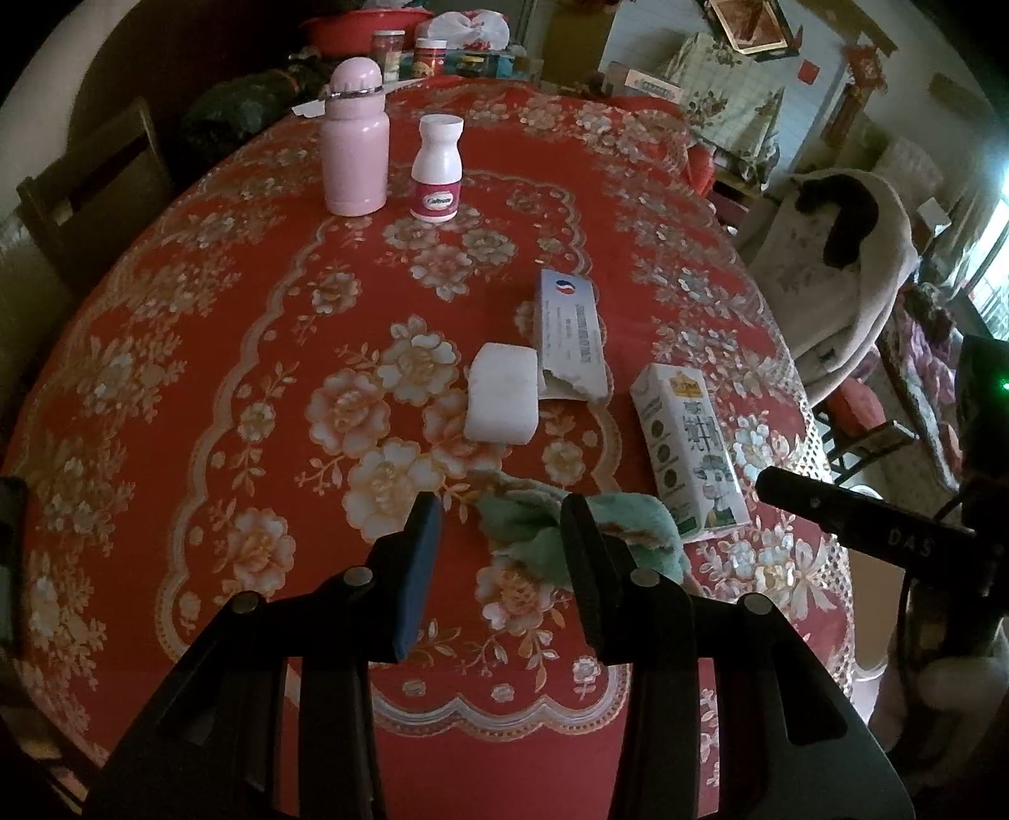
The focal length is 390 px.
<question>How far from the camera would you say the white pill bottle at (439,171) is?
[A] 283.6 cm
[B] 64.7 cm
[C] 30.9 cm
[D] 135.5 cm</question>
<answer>C</answer>
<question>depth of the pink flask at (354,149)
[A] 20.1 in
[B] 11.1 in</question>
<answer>B</answer>
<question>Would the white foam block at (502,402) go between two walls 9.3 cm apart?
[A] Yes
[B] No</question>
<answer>A</answer>
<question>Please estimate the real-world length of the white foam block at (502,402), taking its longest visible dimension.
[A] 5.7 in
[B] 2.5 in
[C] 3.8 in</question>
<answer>B</answer>
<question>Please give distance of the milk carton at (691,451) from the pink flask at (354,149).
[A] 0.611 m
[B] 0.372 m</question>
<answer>B</answer>
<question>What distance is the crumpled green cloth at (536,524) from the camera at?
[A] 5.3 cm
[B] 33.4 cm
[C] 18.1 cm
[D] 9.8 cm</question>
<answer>C</answer>
